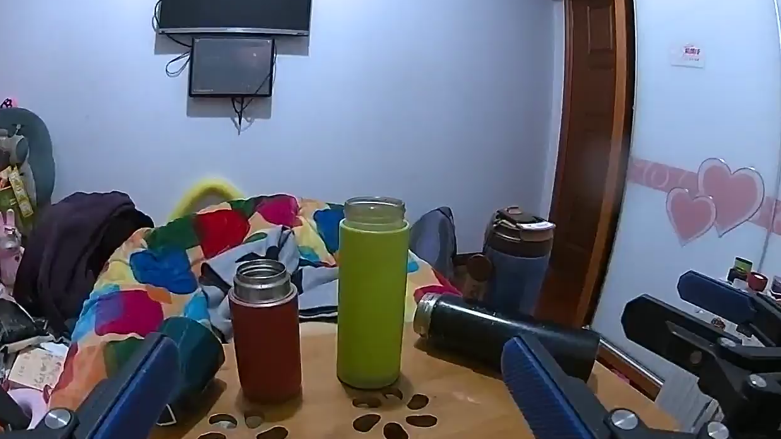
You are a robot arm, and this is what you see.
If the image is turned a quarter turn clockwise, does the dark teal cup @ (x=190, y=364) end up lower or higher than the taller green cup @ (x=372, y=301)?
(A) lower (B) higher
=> B
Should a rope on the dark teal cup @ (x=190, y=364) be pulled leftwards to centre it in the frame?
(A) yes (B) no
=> B
